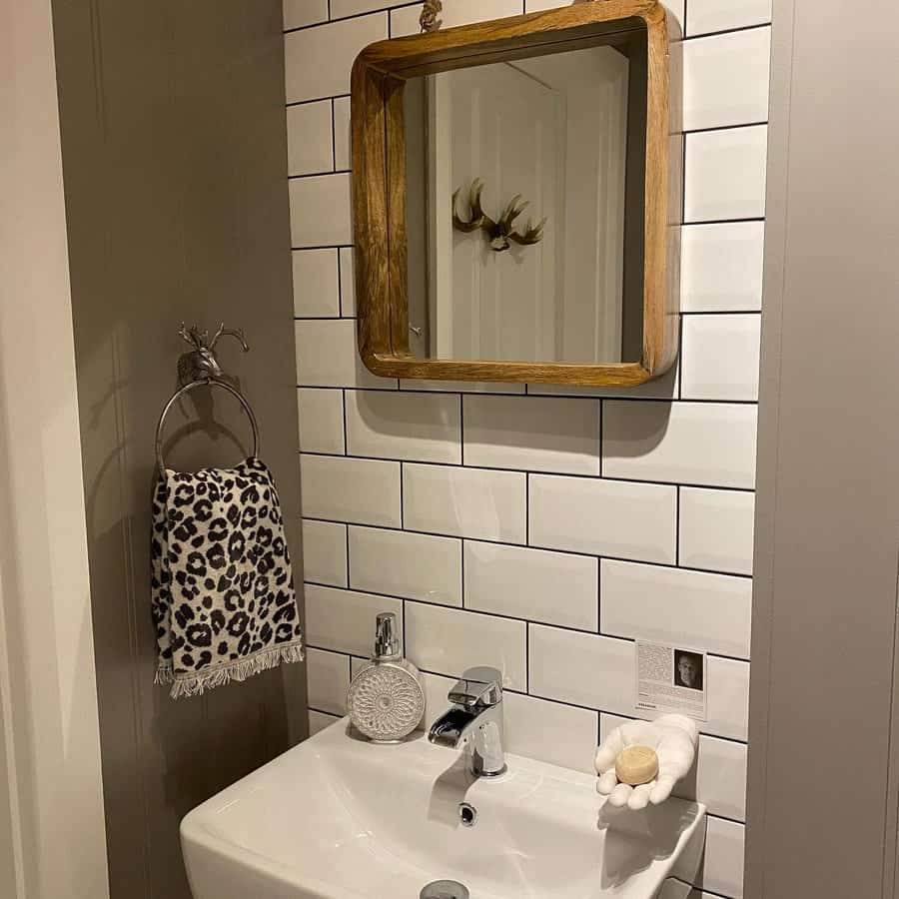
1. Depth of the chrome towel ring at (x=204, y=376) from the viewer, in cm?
200.1cm
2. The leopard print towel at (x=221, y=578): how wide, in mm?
182mm
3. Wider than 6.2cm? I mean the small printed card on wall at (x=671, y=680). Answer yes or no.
Yes
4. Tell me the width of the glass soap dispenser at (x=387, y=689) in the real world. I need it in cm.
10.3cm
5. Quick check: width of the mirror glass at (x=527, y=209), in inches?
15.4in
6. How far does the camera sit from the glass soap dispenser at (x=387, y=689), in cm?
206.7cm
